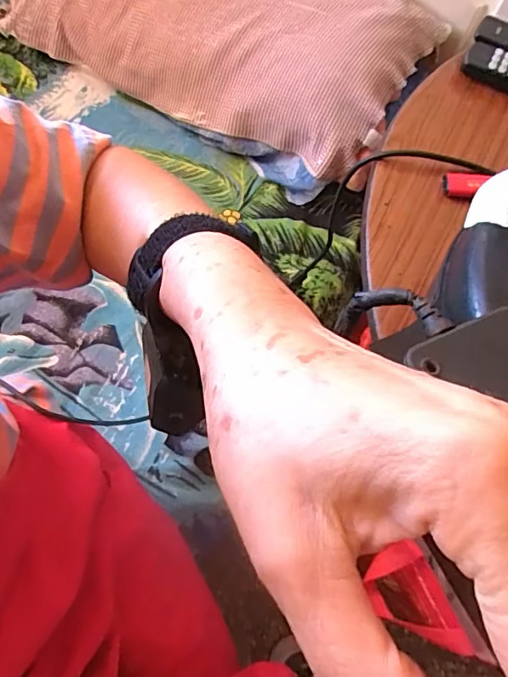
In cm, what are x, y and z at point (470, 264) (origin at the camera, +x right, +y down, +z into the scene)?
(14.1, -5.1, 34.0)

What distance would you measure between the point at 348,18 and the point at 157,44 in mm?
303

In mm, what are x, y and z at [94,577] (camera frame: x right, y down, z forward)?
(-134, 195, 445)

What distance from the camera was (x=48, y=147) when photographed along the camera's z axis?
272 millimetres

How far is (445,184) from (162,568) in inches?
17.98

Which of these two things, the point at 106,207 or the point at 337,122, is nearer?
the point at 106,207

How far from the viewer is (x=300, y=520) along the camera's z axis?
0.449 ft

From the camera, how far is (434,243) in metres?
0.460

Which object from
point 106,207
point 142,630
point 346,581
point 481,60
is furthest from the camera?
point 481,60

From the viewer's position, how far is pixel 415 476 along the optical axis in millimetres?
125

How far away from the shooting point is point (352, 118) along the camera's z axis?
0.709 meters

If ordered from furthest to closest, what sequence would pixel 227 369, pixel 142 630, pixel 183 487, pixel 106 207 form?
pixel 183 487
pixel 142 630
pixel 106 207
pixel 227 369

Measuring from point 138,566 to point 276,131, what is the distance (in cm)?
60.1

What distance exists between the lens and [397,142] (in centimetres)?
50.4

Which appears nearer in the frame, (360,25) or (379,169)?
(379,169)

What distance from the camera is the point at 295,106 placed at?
72.5 cm

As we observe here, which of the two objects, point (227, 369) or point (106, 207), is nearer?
point (227, 369)

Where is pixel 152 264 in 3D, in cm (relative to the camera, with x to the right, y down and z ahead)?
(-4.8, -3.6, 23.2)

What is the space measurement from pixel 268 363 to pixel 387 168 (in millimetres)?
404

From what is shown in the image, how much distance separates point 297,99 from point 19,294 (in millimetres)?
493

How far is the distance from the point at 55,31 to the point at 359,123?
0.546m

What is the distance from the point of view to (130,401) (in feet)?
2.207

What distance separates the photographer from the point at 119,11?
0.762 meters
